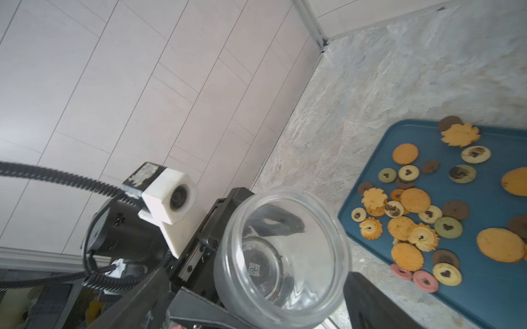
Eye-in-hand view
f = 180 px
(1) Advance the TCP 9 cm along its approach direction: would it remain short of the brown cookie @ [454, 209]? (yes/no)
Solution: yes
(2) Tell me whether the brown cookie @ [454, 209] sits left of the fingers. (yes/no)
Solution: no
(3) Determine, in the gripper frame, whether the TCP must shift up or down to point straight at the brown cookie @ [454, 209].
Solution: down
